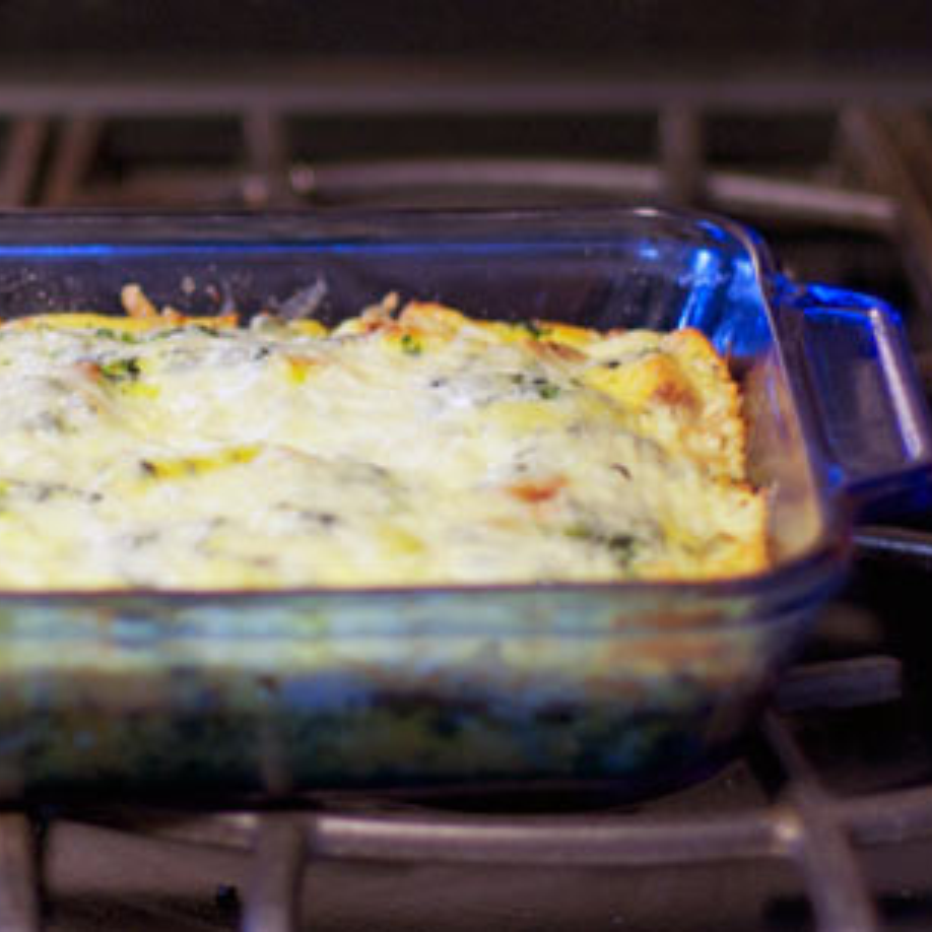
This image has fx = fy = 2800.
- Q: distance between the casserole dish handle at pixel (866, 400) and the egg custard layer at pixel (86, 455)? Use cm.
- ~17.7 cm
